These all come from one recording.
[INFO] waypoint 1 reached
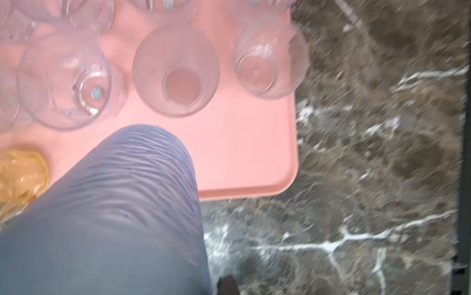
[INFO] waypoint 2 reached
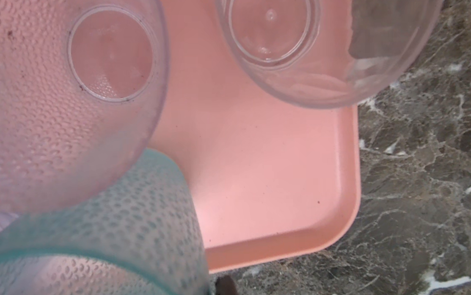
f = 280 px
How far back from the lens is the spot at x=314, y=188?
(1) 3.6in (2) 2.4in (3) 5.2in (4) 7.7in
4
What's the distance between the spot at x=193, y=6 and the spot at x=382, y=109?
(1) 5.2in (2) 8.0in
1
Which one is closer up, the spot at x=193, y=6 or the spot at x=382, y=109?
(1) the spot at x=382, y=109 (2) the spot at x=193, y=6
2
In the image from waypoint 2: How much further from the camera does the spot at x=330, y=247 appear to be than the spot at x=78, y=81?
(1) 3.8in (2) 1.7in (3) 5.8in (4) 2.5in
4
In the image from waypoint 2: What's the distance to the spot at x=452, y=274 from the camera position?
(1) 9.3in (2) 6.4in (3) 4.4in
1
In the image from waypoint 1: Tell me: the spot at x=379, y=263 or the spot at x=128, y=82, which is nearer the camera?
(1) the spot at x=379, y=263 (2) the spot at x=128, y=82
2
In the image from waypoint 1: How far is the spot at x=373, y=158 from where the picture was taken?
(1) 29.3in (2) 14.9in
2
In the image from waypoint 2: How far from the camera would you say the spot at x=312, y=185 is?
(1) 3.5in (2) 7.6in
2
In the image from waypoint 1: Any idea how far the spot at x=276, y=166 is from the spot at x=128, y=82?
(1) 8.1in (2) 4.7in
1
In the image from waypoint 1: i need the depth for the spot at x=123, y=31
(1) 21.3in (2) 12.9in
2
